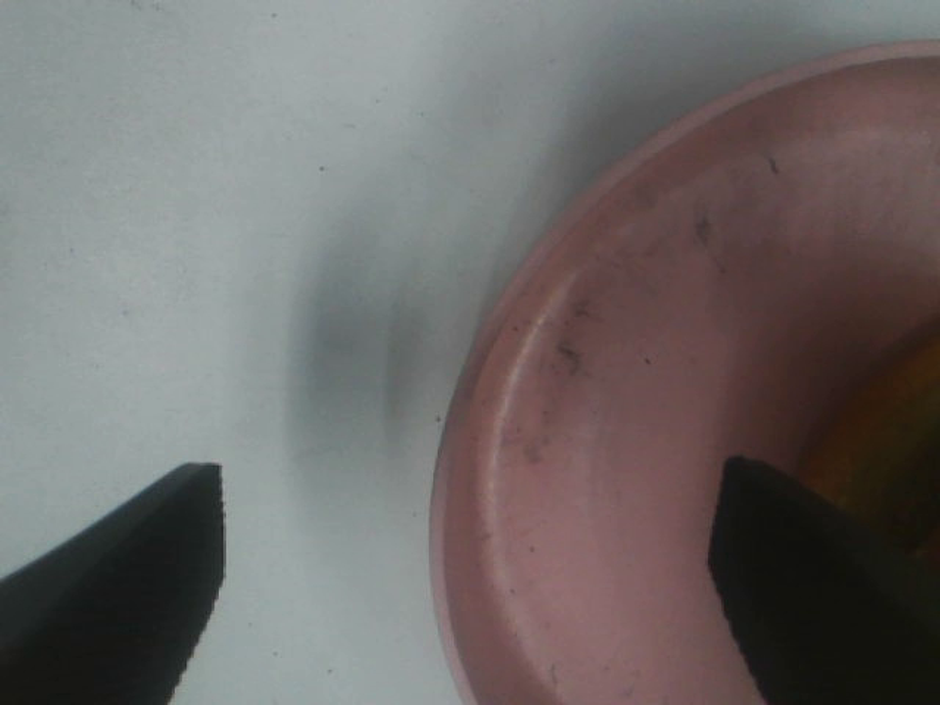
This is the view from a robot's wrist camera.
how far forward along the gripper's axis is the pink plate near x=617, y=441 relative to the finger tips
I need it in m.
~0.051 meters.
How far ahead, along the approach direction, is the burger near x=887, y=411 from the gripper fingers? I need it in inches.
~1.6 inches.
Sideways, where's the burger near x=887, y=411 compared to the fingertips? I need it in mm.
Right by 92 millimeters.
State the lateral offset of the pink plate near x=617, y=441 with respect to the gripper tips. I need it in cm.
Right by 3.6 centimeters.
